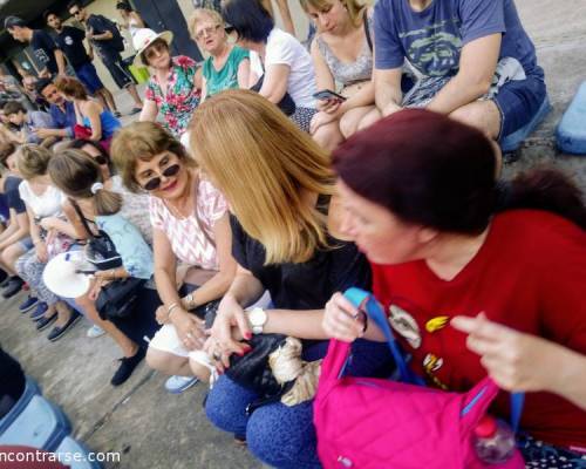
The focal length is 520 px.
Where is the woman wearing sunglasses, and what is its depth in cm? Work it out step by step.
Pixel: (177, 242)
Endpoints: (161, 127), (193, 380)
Size in the image = √((193 − 161)² + (380 − 127)²) = 255 px
True size ≈ 83.2 cm
Distance from the camera = focal length × true size ÷ size in the image = 520 × 83.2 ÷ 255 = 169.7 cm
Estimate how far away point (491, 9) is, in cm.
140.8
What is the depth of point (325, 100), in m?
1.839
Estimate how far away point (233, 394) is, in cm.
139.1
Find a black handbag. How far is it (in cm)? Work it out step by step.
Pixel: (256, 366)
Endpoints: (216, 307), (274, 400)
Size in the image = √((274 − 216)² + (400 − 307)²) = 110 px
True size ≈ 26.9 cm
Distance from the camera = focal length × true size ÷ size in the image = 520 × 26.9 ÷ 110 = 127.2 cm
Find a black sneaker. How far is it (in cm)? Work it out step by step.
Pixel: (127, 367)
Endpoints: (113, 385), (144, 348)
Size in the image = √((144 − 113)² + (385 − 348)²) = 48 px
True size ≈ 20.0 cm
Distance from the camera = focal length × true size ÷ size in the image = 520 × 20.0 ÷ 48 = 216.7 cm
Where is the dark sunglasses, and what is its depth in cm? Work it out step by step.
Pixel: (165, 174)
Endpoints: (144, 189), (179, 164)
Size in the image = √((179 − 144)² + (189 − 164)²) = 43 px
True size ≈ 13.9 cm
Distance from the camera = focal length × true size ÷ size in the image = 520 × 13.9 ÷ 43 = 168.1 cm
